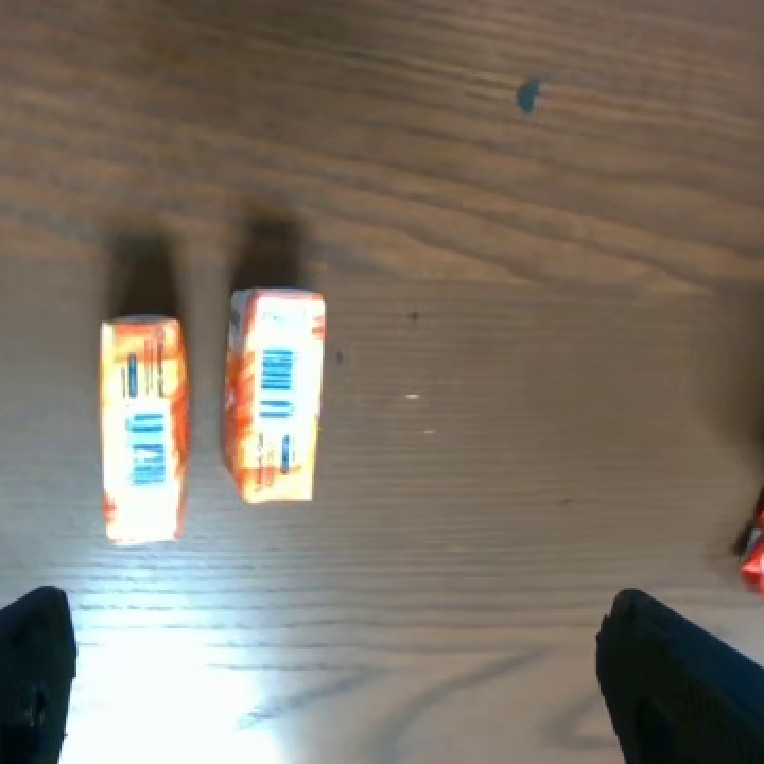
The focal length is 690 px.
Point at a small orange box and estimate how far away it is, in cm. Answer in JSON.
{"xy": [145, 383], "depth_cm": 22.5}
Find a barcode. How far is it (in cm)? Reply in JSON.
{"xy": [276, 359], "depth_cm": 23.6}
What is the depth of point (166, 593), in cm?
28.9
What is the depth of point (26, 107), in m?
0.25
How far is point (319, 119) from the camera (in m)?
0.28
